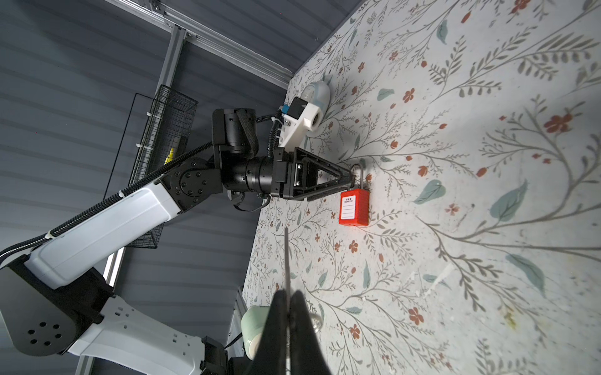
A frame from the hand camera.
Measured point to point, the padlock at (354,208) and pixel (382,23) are 29.7 centimetres apart.
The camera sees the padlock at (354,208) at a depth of 28.3 centimetres.
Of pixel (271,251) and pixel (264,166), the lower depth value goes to pixel (264,166).
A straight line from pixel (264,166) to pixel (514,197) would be 26.3 centimetres long.
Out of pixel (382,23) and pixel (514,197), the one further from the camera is pixel (382,23).
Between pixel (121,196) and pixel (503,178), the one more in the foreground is pixel (503,178).
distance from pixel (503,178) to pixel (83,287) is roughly 52.1 centimetres
